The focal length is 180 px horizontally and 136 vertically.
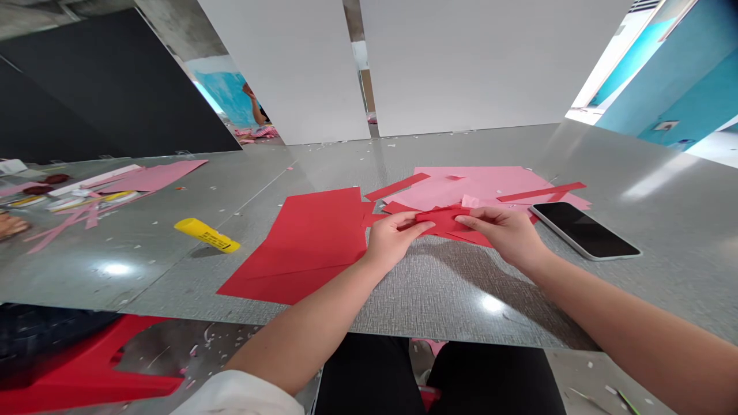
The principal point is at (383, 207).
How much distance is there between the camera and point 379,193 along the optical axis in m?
0.48

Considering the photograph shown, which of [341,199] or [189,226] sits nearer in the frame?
[189,226]

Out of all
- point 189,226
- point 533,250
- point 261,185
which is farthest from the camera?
point 261,185

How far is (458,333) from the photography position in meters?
0.22

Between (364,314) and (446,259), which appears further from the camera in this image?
(446,259)

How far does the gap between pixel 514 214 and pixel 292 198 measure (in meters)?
0.50

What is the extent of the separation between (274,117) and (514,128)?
1067mm

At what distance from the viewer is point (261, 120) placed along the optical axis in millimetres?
1471

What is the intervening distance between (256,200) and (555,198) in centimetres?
75.6

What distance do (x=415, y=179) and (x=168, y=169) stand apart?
1113 millimetres

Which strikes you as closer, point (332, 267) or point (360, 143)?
point (332, 267)

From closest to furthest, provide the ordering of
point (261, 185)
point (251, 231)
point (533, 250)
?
1. point (533, 250)
2. point (251, 231)
3. point (261, 185)

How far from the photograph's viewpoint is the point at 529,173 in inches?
18.98

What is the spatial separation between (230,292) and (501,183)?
0.63m

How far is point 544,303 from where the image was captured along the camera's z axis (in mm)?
235

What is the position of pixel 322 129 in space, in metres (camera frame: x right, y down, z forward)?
(-0.285, -0.486, 0.843)

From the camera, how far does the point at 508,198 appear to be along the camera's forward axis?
0.40m

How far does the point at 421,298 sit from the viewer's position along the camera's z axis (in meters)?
0.25

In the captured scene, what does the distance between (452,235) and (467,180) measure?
0.24m

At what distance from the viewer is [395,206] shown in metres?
0.42

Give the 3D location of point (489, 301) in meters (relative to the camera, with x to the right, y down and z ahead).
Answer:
(0.143, 0.165, 0.242)

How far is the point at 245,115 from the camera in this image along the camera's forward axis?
4302 mm

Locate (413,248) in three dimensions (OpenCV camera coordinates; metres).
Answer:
(0.055, 0.094, 0.325)
